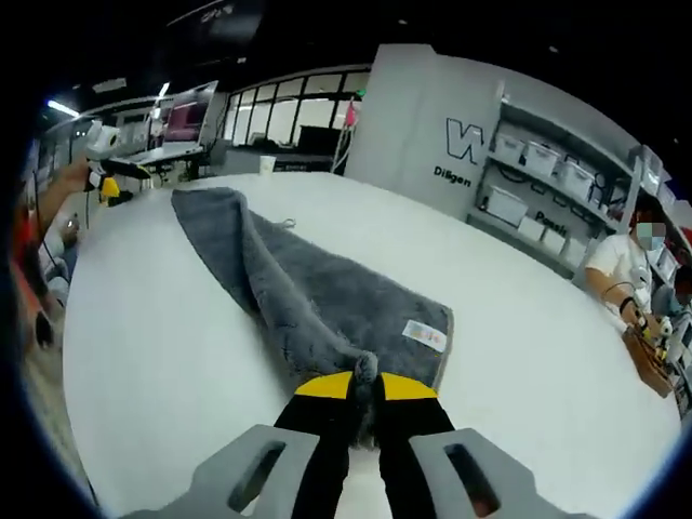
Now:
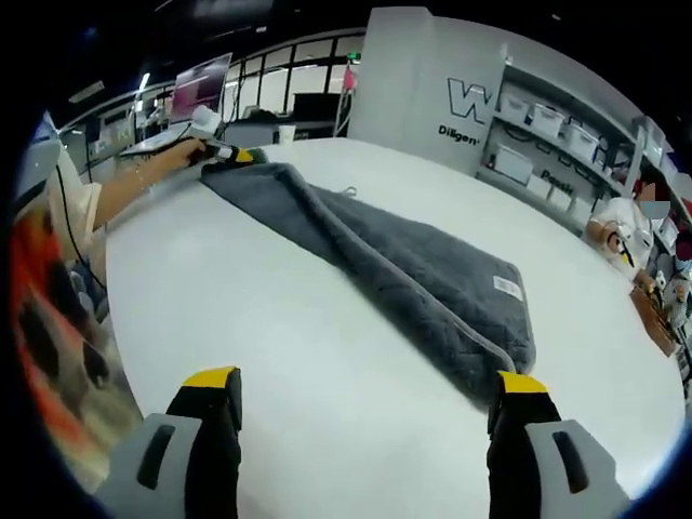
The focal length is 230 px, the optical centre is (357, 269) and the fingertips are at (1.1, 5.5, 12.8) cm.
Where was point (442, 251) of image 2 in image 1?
[352, 288]
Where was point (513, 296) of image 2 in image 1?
[427, 346]
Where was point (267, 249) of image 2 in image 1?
[184, 268]
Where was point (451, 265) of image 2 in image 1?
[353, 304]
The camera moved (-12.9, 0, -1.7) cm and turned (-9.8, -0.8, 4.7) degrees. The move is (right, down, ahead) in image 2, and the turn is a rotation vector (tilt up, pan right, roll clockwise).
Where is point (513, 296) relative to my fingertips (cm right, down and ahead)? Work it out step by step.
Match in image 1: (427, 346)
Lens distortion: too large to triangulate
Depth by eye: about 26.4 cm
Right of the camera: about 21.6 cm
Down from the camera: about 3.8 cm
From the fingertips = (right, down, depth) - fingertips = (21.6, 3.8, 26.4) - (1.1, 5.5, 12.8) = (20.5, -1.7, 13.6) cm
Between the fingers? no
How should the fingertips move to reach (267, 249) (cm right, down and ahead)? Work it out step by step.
Match in image 1: (184, 268)
Lens distortion: too large to triangulate
Depth by eye: about 27.5 cm
Right of the camera: about -11.4 cm
Down from the camera: about -2.5 cm
From the fingertips = (right, down, depth) - fingertips = (-11.4, -2.5, 27.5) - (1.1, 5.5, 12.8) = (-12.5, -8.0, 14.7) cm
Between the fingers? no
